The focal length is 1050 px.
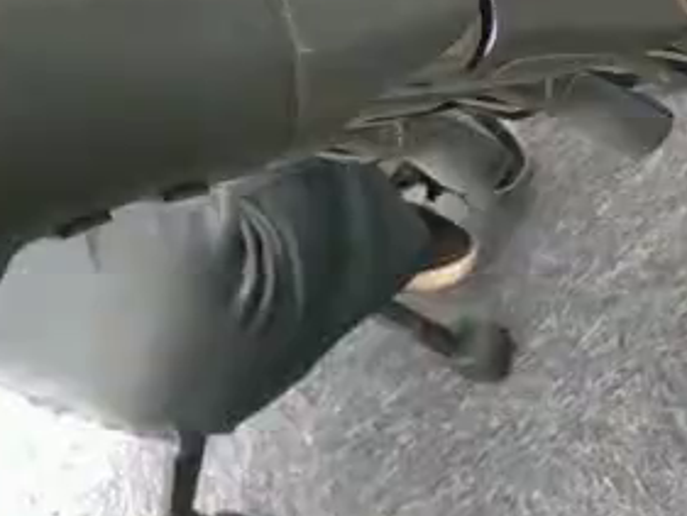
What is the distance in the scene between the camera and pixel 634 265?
87.0cm

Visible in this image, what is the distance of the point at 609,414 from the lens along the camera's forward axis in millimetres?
811

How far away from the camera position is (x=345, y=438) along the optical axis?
3.390ft

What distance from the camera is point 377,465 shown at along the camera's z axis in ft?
3.218

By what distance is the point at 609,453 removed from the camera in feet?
2.594

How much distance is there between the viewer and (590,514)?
0.776 meters

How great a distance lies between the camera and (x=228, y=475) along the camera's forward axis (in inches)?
44.90

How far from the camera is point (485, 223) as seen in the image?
1040mm

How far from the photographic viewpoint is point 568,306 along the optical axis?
903mm
